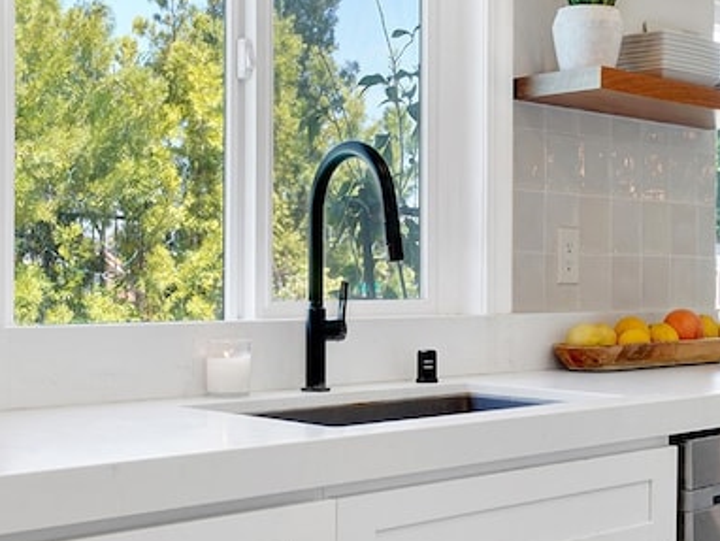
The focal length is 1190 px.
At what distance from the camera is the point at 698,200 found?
3.01 metres

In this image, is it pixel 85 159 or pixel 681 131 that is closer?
pixel 85 159

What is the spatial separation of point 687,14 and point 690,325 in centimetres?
84

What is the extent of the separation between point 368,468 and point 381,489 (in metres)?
0.05

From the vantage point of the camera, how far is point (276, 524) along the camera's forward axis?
134 cm

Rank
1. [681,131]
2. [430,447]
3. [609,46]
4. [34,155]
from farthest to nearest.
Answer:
[681,131], [609,46], [34,155], [430,447]

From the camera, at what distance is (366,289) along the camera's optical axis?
238cm

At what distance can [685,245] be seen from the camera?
297 cm

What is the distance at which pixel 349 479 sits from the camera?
4.63 feet

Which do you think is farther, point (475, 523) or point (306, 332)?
point (306, 332)

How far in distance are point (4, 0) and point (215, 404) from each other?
2.22 ft

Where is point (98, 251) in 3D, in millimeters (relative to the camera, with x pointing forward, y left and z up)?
(1990, 430, 31)

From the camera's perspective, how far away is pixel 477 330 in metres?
2.40

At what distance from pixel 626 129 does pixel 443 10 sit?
583mm

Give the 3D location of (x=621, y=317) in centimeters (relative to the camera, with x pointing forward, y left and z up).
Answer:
(275, -61, -11)

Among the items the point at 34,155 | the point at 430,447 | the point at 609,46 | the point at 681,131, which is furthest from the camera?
the point at 681,131

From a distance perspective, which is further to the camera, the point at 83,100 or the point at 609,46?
the point at 609,46

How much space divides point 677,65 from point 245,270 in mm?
1126

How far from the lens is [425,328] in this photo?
2302 millimetres

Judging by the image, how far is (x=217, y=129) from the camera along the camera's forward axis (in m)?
2.16

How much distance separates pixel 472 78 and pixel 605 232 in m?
0.53

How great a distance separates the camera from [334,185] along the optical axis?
7.71ft

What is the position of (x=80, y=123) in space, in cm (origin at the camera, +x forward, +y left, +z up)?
(196, 45, 24)
